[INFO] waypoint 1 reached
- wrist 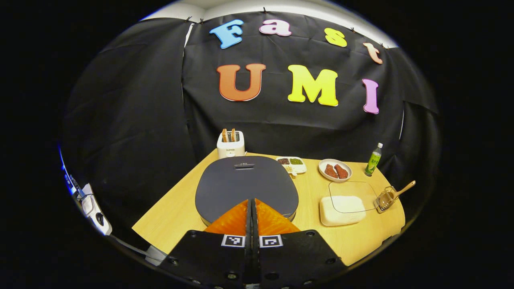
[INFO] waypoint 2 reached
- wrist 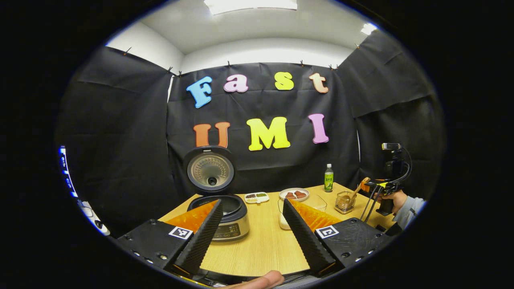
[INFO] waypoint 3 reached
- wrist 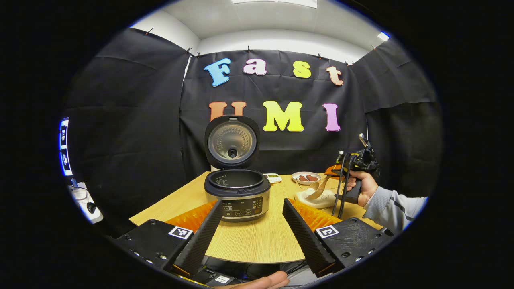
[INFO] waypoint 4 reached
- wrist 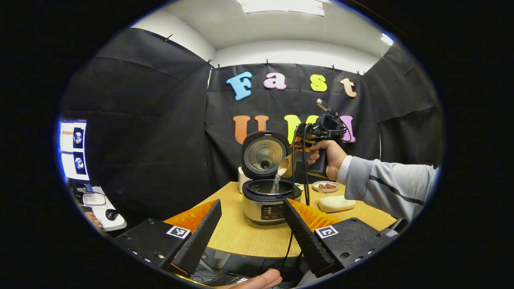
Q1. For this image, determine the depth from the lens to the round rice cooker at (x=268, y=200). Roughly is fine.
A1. 37 centimetres or so.

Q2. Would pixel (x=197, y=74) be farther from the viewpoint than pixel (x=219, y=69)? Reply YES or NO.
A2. NO

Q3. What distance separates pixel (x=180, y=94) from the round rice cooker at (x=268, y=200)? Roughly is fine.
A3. ~101 centimetres

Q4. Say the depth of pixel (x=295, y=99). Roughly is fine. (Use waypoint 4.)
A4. It's roughly 109 centimetres from the lens.

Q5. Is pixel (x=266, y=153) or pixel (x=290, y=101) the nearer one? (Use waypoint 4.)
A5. Pixel (x=266, y=153) is closest.

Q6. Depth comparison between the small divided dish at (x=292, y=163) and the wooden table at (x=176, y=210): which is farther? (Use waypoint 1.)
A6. I'd go with the small divided dish.

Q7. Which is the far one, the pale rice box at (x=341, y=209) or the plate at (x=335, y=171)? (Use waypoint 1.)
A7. The plate lies farther out.

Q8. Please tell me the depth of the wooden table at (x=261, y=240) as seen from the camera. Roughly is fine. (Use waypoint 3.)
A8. Roughly 27 centimetres.

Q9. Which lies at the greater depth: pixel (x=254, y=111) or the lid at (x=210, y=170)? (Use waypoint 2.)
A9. The more distant is pixel (x=254, y=111).

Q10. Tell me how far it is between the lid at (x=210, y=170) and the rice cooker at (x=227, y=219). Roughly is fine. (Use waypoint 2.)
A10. About 24 centimetres.

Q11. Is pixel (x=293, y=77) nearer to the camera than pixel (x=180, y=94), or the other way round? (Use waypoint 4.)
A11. Pixel (x=180, y=94) is closer.

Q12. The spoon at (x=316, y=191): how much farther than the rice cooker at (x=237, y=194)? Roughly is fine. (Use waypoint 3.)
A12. Approximately 8 centimetres.

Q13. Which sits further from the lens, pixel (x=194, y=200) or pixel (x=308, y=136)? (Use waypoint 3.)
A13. Pixel (x=308, y=136) is further.

